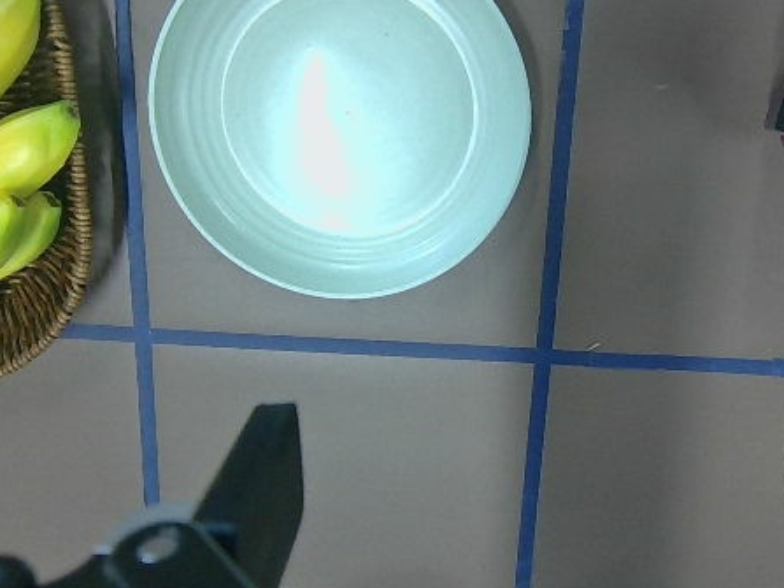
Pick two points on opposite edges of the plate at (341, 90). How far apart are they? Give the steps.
True size ≈ 19.7 cm
Edge pixels: (149, 107), (530, 107)
Size in pixels = 530 - 149 = 381 px
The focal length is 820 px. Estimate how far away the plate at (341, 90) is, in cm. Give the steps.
Distance = focal length · true size / size in pixels = 820 · 19.7 / 381 = 42.4 cm
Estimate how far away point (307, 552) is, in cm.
52.7
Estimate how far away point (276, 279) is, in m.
0.447
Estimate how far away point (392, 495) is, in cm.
51.5
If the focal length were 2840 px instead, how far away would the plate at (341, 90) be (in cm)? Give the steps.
Distance = focal length · true size / size in pixels = 2840 · 19.7 / 381 = 146.8 cm
